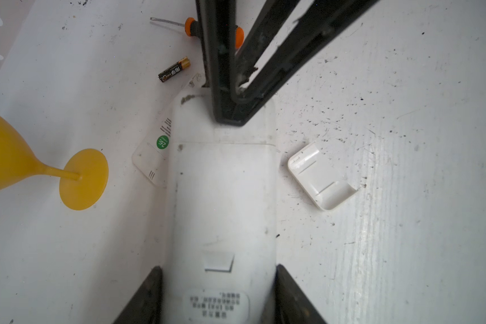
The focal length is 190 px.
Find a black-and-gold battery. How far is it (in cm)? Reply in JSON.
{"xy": [174, 69], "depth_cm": 24.0}
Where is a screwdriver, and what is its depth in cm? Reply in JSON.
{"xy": [170, 21], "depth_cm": 26.8}
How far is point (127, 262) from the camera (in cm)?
20.5
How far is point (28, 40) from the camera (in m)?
0.351
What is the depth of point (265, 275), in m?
0.086
